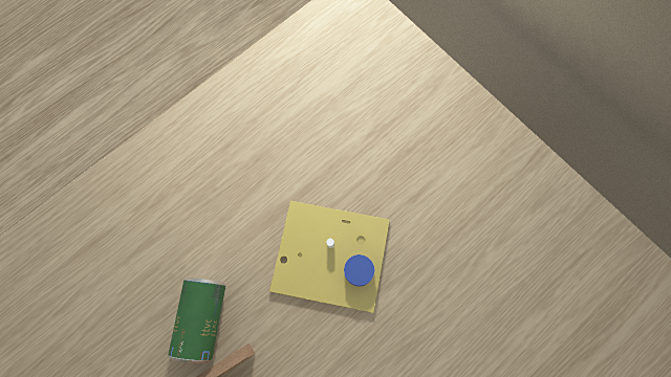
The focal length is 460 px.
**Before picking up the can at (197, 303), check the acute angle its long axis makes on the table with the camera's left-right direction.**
~83 deg

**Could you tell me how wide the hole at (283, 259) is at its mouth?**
~1.3 cm

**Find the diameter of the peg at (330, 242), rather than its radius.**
~1.2 cm

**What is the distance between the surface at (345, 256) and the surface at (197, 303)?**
~24.4 cm

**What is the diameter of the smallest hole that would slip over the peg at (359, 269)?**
~4.9 cm

